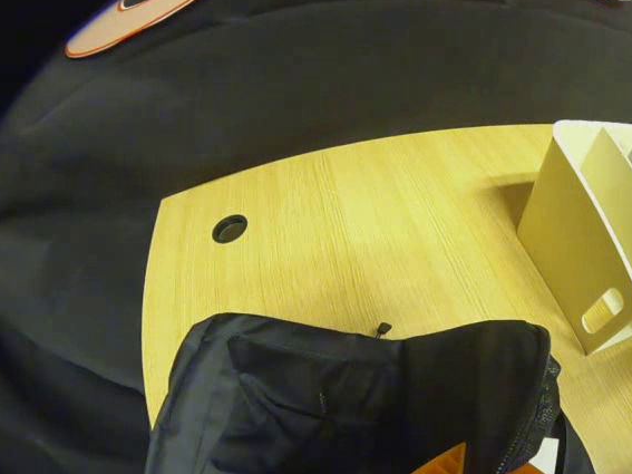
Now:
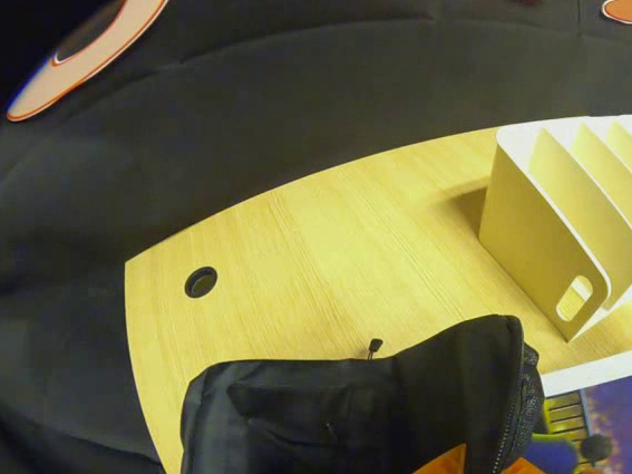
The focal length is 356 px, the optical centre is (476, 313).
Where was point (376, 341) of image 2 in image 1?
[386, 324]
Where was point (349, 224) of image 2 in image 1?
[389, 197]
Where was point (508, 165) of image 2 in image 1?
[560, 161]
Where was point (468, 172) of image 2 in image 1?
[519, 163]
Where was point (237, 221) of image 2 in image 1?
[278, 175]
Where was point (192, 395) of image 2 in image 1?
[192, 339]
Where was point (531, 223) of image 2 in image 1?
[572, 224]
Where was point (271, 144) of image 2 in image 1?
[325, 106]
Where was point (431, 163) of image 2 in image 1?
[484, 148]
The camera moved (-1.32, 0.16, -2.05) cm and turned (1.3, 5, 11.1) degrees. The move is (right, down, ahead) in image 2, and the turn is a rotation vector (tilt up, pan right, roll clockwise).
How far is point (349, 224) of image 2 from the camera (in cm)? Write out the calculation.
Same point in image 1: (389, 197)
Lens distortion: too large to triangulate
Estimated depth ≈ 51.7 cm
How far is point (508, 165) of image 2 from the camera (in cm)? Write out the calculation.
Same point in image 1: (560, 161)
Lens distortion: too large to triangulate
Estimated depth ≈ 38.3 cm
